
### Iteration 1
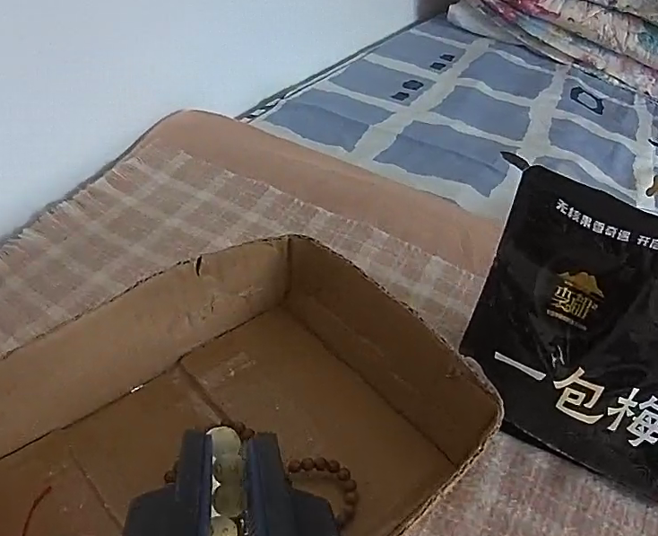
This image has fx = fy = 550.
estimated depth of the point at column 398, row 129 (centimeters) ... 61

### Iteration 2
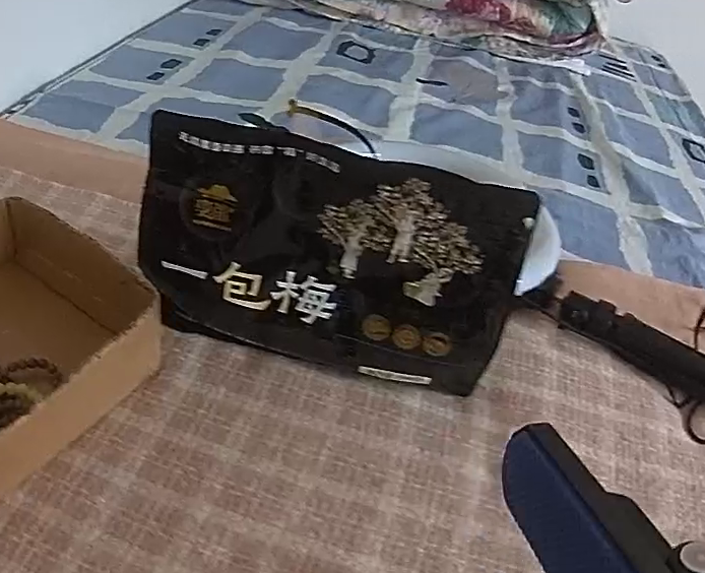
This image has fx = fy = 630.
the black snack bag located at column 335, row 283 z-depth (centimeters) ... 39
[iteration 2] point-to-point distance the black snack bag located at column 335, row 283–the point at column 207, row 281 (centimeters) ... 8

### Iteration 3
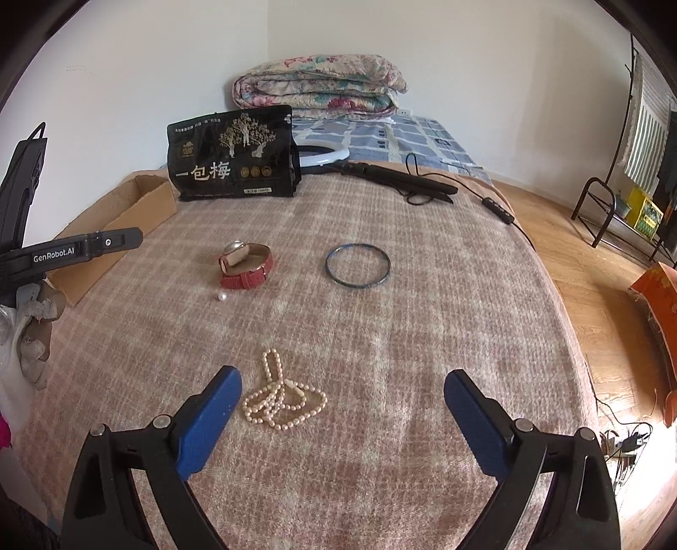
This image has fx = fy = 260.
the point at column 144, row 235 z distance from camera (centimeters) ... 32
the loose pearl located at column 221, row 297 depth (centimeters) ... 24
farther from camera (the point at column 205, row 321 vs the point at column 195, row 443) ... point at column 205, row 321

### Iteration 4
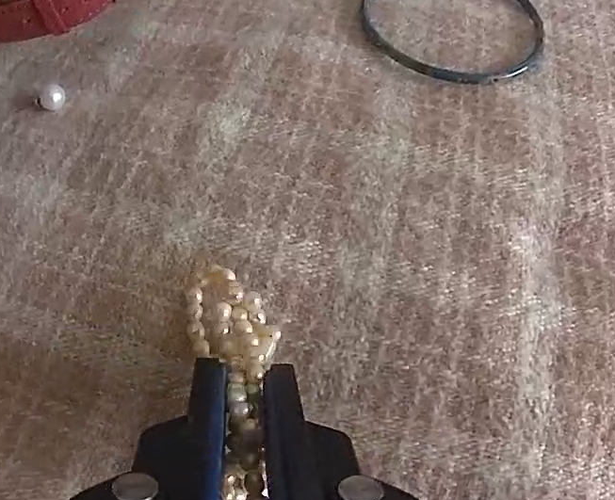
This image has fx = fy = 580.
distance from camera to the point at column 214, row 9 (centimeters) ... 21
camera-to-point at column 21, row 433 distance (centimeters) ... 13

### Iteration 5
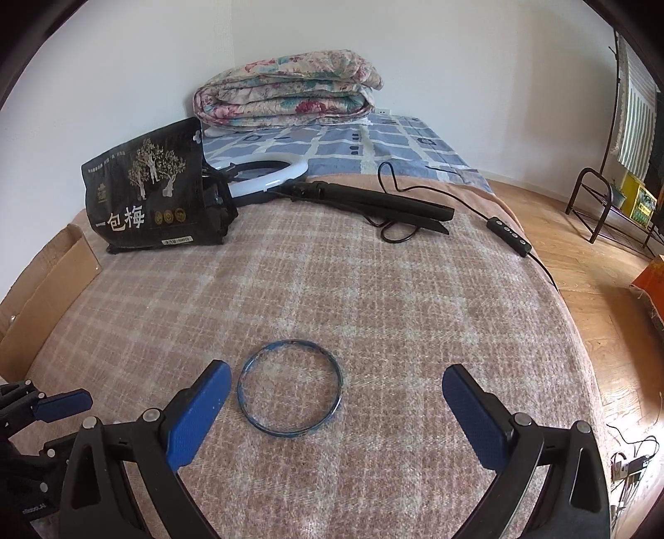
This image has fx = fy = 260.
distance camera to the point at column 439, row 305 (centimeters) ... 20
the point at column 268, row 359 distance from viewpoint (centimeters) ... 17
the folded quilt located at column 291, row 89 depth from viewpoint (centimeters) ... 74
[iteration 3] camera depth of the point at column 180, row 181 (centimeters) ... 37
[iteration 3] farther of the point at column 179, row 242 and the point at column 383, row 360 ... point at column 179, row 242
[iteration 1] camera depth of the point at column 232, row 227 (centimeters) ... 42
